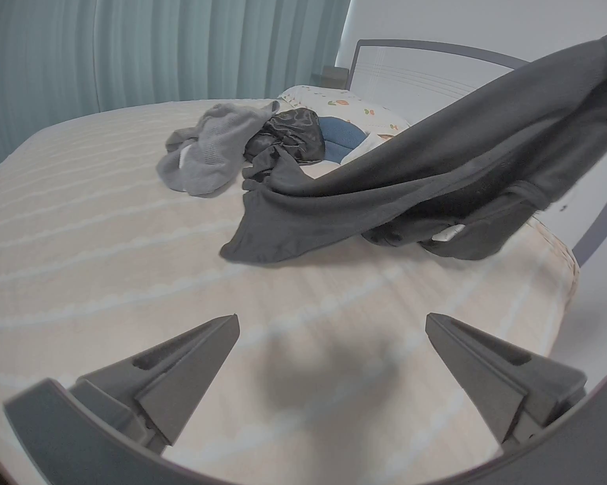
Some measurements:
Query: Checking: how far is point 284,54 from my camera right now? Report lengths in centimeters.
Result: Somewhere near 106.9 cm.
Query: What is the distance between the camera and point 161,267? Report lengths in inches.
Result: 8.3 in, roughly.
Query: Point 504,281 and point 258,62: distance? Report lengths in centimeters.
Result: About 164.0 cm, straight-line.
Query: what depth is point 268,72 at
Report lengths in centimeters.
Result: Its depth is about 113.4 cm.
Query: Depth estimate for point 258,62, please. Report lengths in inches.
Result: Around 41.3 in.
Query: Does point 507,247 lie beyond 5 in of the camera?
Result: Yes.
